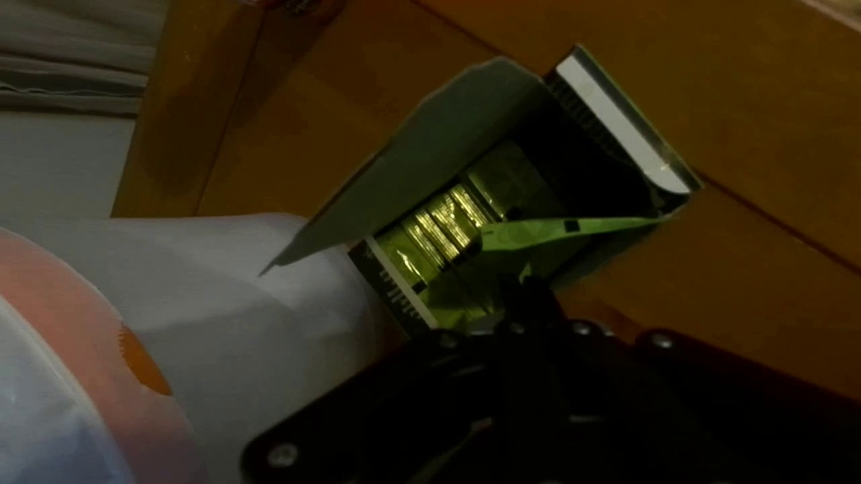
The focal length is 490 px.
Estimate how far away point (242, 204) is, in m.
0.355
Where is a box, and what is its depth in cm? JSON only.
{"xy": [525, 177], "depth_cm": 24.3}
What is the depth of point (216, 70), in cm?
34.0
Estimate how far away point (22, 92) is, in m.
0.690
